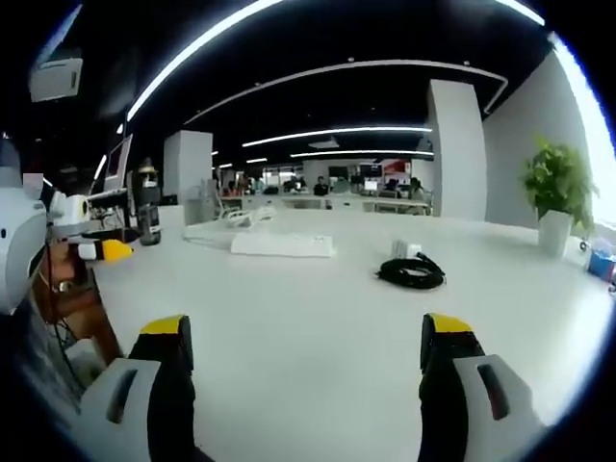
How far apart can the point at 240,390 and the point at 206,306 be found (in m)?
0.131

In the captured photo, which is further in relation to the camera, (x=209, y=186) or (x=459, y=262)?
(x=209, y=186)

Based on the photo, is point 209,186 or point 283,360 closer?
point 283,360

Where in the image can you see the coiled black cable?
(412, 273)

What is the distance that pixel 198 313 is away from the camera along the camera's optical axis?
0.643 ft

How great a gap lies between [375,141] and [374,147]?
18.3 cm

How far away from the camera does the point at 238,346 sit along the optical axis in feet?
0.500

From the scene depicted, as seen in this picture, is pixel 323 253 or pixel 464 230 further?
pixel 464 230

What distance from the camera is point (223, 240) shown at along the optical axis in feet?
1.724

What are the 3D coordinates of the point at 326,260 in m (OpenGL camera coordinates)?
(0.038, -0.054, -0.375)

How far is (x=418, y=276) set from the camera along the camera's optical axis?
9.62 inches

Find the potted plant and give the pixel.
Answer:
(556, 192)

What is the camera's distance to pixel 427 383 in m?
0.058

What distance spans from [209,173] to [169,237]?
4716mm

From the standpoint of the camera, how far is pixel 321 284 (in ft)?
0.924

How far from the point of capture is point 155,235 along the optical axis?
1.515 ft

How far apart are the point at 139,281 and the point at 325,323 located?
30.3cm

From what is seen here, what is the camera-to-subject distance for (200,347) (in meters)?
0.143

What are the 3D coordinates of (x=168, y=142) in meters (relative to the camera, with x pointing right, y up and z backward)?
(-3.522, 2.268, -3.999)
